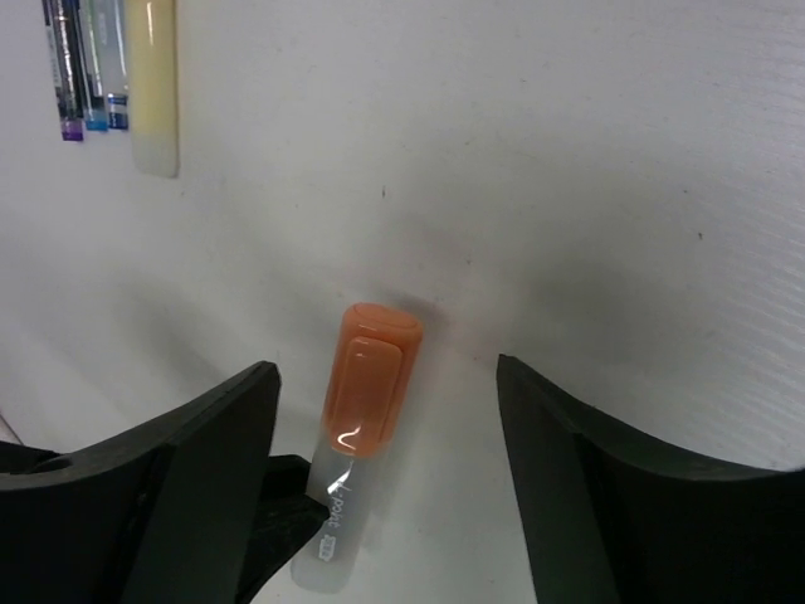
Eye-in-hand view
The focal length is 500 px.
Distance, please: fingertips to the orange-capped grey marker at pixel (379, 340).
Approximately 1.3cm
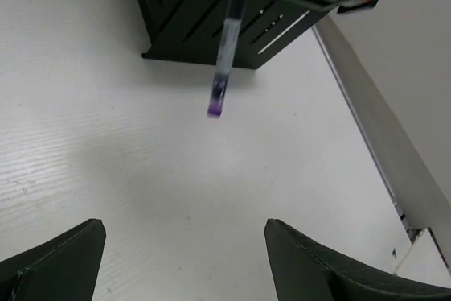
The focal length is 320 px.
Distance, please: fingertips to the black slotted organizer box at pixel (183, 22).
Approximately 24.1cm
